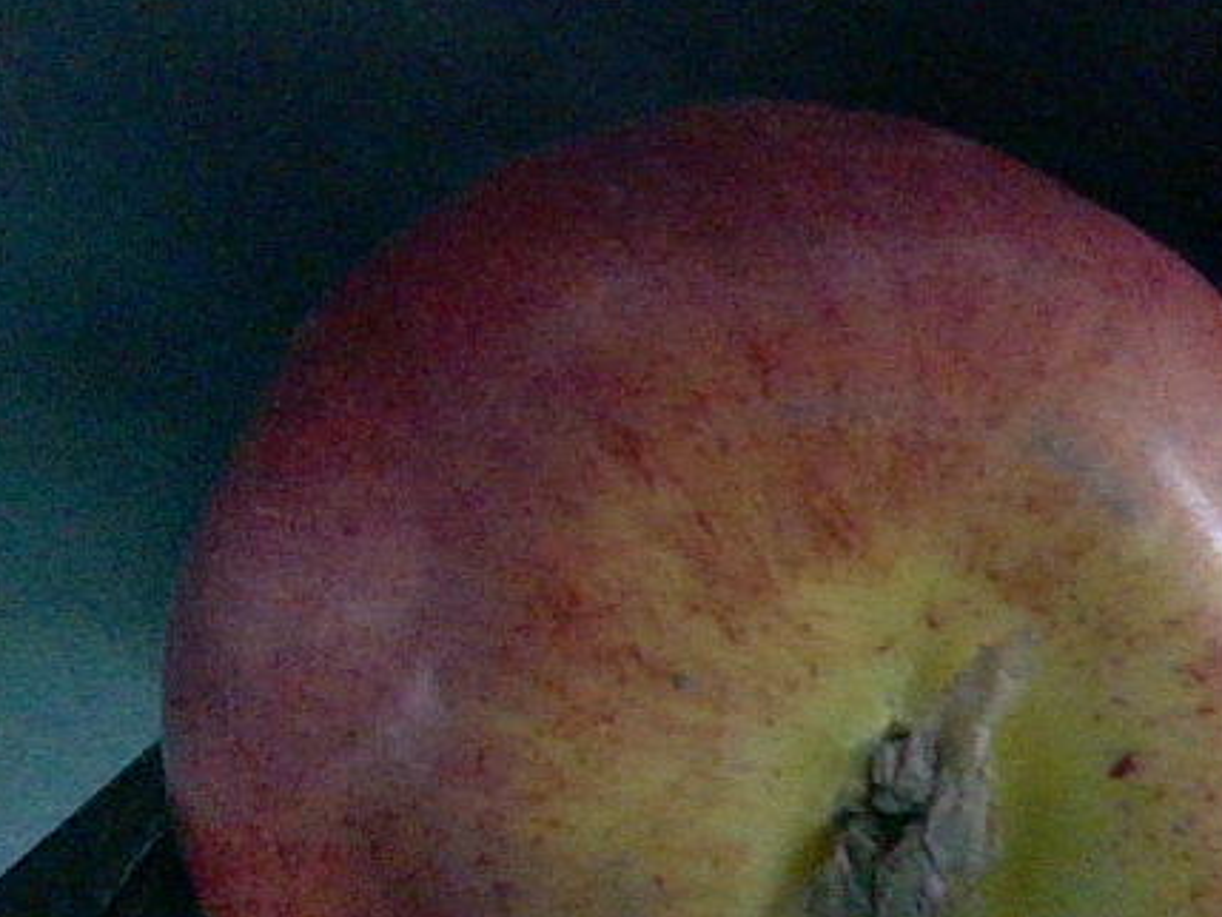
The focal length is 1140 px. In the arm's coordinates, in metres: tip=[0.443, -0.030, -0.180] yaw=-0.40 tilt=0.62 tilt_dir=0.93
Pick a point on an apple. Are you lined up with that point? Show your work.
Apple: pixel (793, 645)
Spot straight below the gripper: (711, 709)
Offset right in the picture ≈ -0.007 m, after correcting for the viewing angle (in raw pixels, the point is right of the landing spot)
Offset up in the picture ≈ 0.010 m
Picture right, in the arm's axes = (cos(yaw), sin(yaw)) = (cos(-0.40), sin(-0.40)) = (0.921, -0.389)
Picture up, in the arm's axes = (-sin(yaw), cos(yaw)) = (0.389, 0.921)
Move = offset right · picture right + offset up · picture up = -0.007 · (0.921, -0.389) + 0.010 · (0.389, 0.921) = (-0.003, 0.012) m
Goal = tip + move = (0.443, -0.030) + (-0.003, 0.012) = (0.440, -0.018) m
Length of the move = √((-0.003)² + 0.012²) = 0.012 m
Lined up (within 0.02 m)? 0.012 < 0.02, so yes
